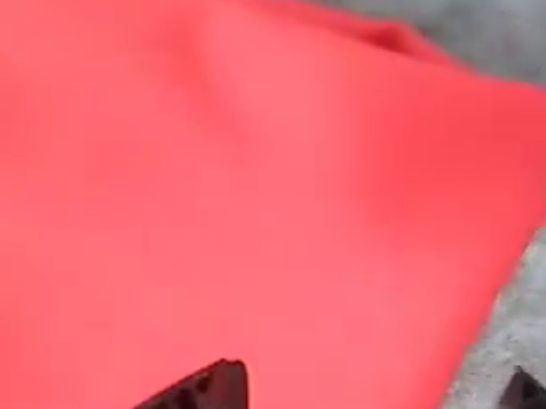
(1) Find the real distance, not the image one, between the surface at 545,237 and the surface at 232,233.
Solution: 2.8 inches or so.
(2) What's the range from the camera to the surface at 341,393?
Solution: Depth: 7.8 inches.
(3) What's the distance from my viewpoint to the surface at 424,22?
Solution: Somewhere near 6.8 inches.
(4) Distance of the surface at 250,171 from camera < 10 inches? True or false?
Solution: true
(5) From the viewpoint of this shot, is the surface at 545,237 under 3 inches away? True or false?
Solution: false
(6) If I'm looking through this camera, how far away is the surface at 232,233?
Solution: The camera is 7.3 inches from the surface at 232,233.
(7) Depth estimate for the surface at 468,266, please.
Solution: About 7.2 inches.
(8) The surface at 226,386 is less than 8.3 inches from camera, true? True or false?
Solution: true
